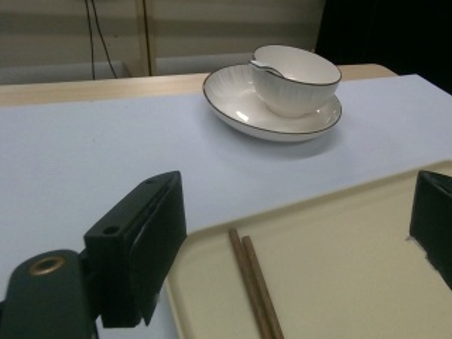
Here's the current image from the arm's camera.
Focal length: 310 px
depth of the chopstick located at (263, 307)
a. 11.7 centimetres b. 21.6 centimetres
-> b
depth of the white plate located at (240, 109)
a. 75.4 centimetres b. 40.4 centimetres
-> b
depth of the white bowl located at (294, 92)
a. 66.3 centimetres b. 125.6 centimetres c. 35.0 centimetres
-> c
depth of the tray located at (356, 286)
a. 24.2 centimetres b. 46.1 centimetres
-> a
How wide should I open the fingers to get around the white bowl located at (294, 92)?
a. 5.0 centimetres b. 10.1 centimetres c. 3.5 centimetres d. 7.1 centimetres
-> b
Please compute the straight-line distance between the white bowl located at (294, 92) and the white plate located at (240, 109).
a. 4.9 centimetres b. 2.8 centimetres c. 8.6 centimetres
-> c
